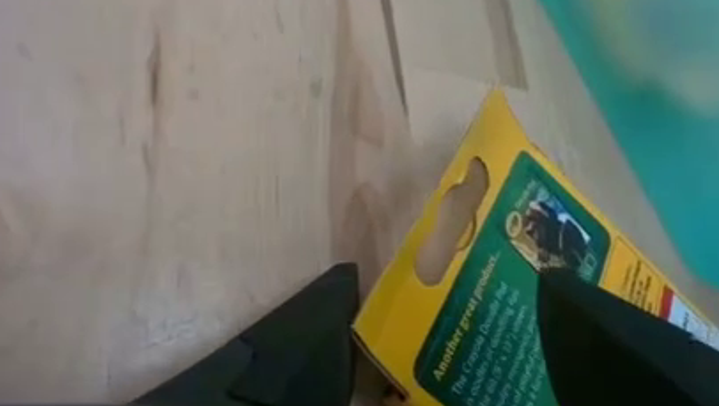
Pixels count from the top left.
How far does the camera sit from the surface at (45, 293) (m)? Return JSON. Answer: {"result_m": 0.088}
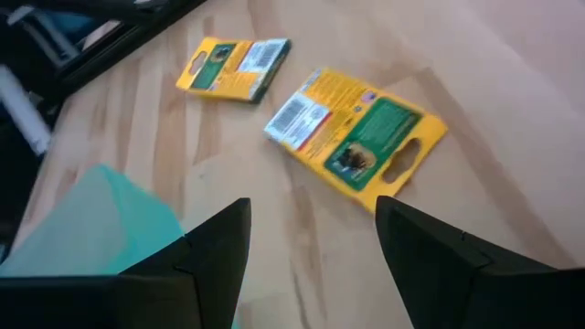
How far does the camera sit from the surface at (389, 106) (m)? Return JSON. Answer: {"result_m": 0.194}
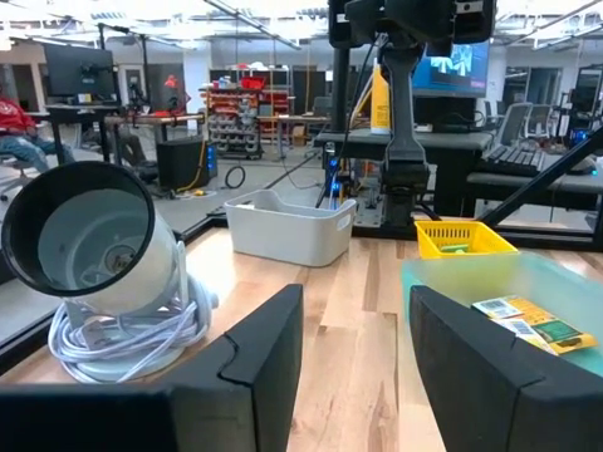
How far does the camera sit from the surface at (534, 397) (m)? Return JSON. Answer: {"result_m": 0.053}
